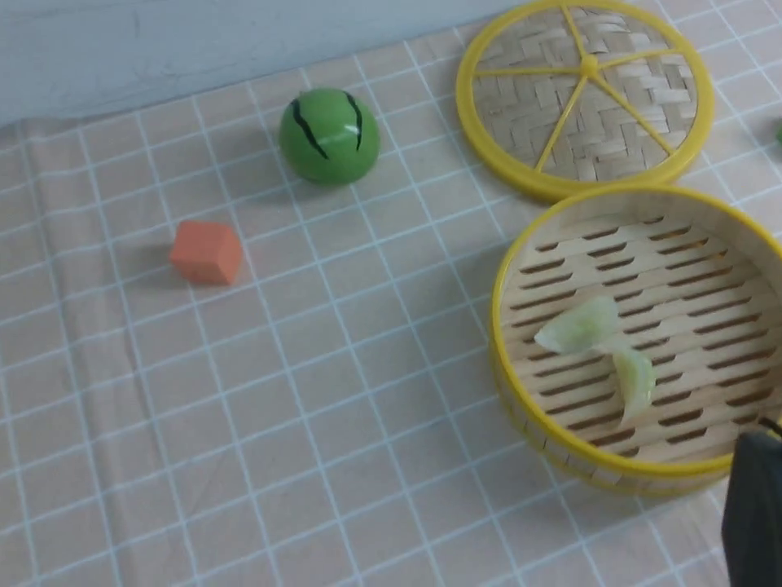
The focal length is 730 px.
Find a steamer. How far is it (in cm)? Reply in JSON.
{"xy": [496, 325], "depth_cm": 49.7}
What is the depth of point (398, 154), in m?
0.640
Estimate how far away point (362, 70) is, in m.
0.682
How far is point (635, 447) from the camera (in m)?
0.498
